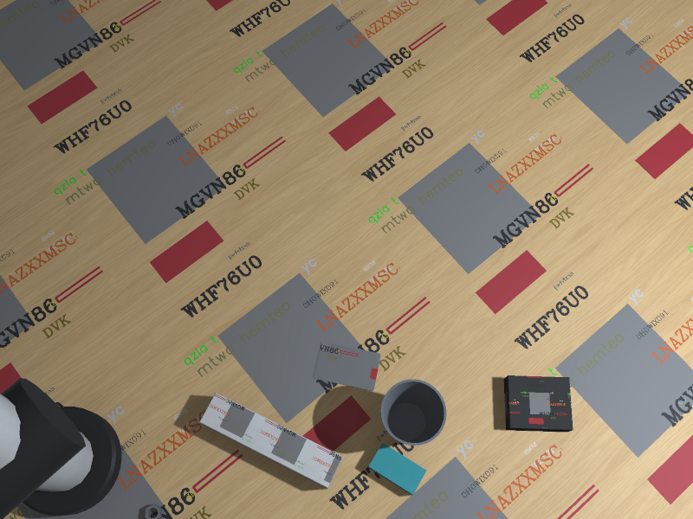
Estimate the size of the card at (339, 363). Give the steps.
Actual size ≈ 8.6 cm
Edges: (317, 359), (377, 372)
Size in pixels = √((377 − 317)² + (372 − 359)²) = 61 px
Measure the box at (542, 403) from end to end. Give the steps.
Actual size ≈ 8.9 cm
Edges: (505, 402), (571, 404)
Size in pixels = √((571 − 505)² + (404 − 402)²) = 66 px
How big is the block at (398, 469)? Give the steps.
Actual size ≈ 6.7 cm
Edges: (375, 455), (419, 483)
Size in pixels = √((419 − 375)² + (483 − 455)²) = 52 px
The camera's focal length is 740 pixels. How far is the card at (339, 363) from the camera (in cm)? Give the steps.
Depth = focal length × actual size ÷ size in pixels = 740 × 8.6 ÷ 61 = 104.3 cm
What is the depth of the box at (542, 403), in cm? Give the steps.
Depth = focal length × actual size ÷ size in pixels = 740 × 8.9 ÷ 66 = 99.8 cm
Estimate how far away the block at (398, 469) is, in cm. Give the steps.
Depth = focal length × actual size ÷ size in pixels = 740 × 6.7 ÷ 52 = 95.3 cm
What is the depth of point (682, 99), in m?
1.19
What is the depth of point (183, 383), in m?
1.03
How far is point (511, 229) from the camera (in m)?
1.11
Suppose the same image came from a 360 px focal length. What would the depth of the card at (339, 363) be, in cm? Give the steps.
Depth = focal length × actual size ÷ size in pixels = 360 × 8.6 ÷ 61 = 50.8 cm
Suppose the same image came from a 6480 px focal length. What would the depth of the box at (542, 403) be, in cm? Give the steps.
Depth = focal length × actual size ÷ size in pixels = 6480 × 8.9 ÷ 66 = 873.8 cm
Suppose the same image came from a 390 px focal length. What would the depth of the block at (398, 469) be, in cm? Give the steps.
Depth = focal length × actual size ÷ size in pixels = 390 × 6.7 ÷ 52 = 50.2 cm
